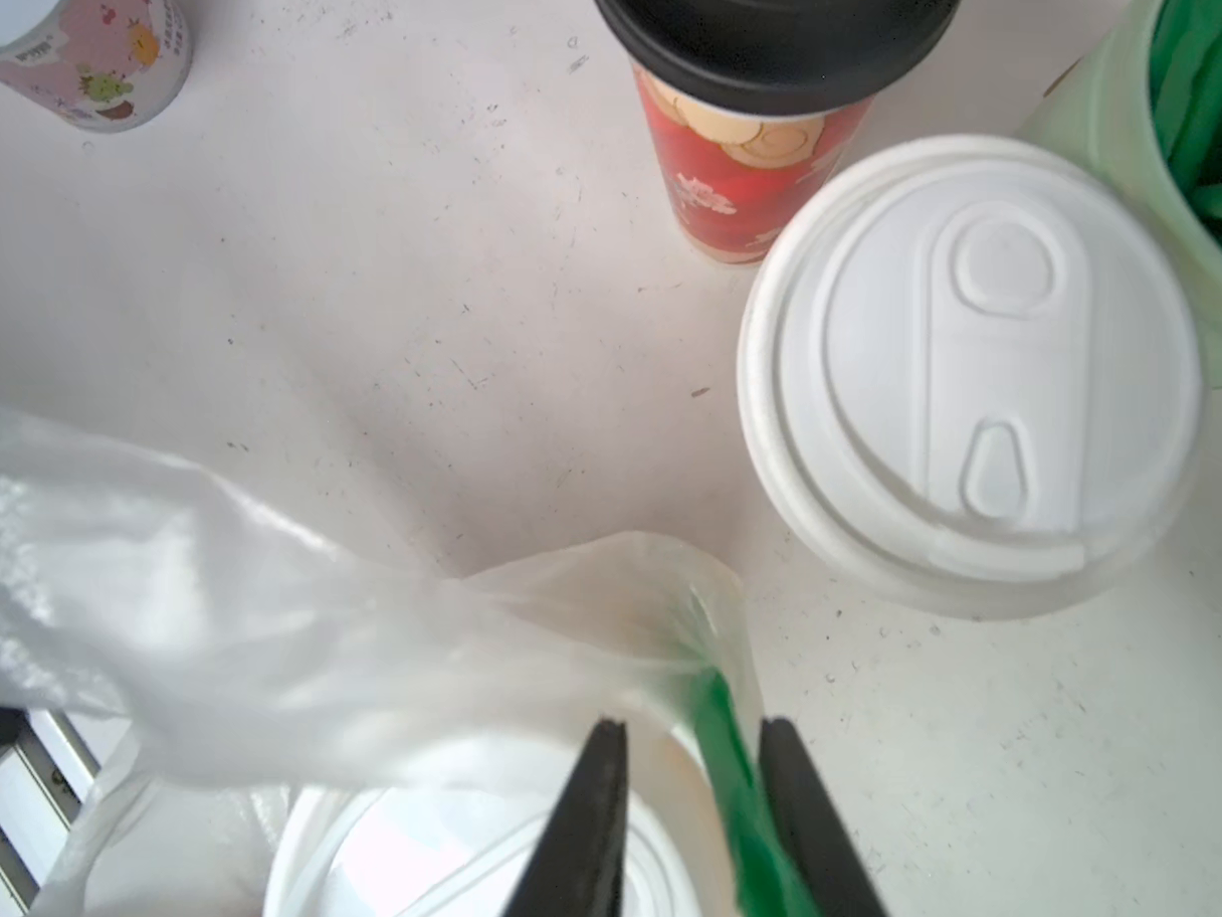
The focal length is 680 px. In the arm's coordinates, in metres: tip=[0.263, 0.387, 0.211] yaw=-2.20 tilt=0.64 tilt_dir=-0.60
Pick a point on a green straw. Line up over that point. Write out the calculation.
Green straw: at (742, 806)
Spot straight below the gripper: (705, 584)
Offset right in the image ≈ 0.006 m
Offset up in the image ≈ -0.004 m
Image right, in the arm's axes = (cos(yaw), sin(yaw)) = (cos(-2.20), sin(-2.20)) = (-0.589, -0.808)
Image up, in the arm's axes = (-sin(yaw), cos(yaw)) = (0.808, -0.589)
Move = offset right · image right + offset up · image up = 0.006 · (-0.589, -0.808) + (-0.004) · (0.808, -0.589) = (-0.007, -0.002) m
Target = tip + move = (0.263, 0.387) + (-0.007, -0.002) = (0.256, 0.385) m
Length of the move = √((-0.007)² + (-0.002)²) = 0.007 m
Lined up to begin with (within 0.02 m)? 0.007 < 0.02, so yes
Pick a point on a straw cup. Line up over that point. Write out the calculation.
Straw cup: at (1122, 118)
Spot straight below the gripper: (705, 584)
Offset right in the image ≈ 0.098 m
Offset up in the image ≈ 0.116 m
Image right, in the arm's axes = (cos(yaw), sin(yaw)) = (cos(-2.20), sin(-2.20)) = (-0.589, -0.808)
Image up, in the arm's axes = (-sin(yaw), cos(yaw)) = (0.808, -0.589)
Move = offset right · image right + offset up · image up = 0.098 · (-0.589, -0.808) + 0.116 · (0.808, -0.589) = (0.036, -0.148) m
Target = tip + move = (0.263, 0.387) + (0.036, -0.148) = (0.299, 0.239) m
Length of the move = √(0.036² + (-0.148)²) = 0.152 m
Lined up to begin with (within 0.02 m)? 0.152 ≥ 0.02, so no
